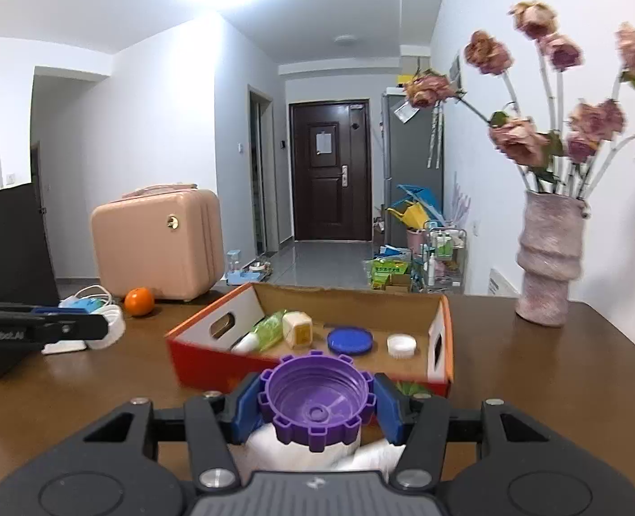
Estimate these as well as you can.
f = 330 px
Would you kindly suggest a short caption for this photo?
Robot gripper holding a purple lid over a table

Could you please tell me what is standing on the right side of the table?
It is a ridged vase holding dusty pink flowers.

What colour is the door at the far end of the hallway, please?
Dark brown

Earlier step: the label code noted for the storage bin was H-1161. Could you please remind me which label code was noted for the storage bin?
The label code noted for the storage bin was H-1161.

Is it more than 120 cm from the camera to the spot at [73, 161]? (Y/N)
Y

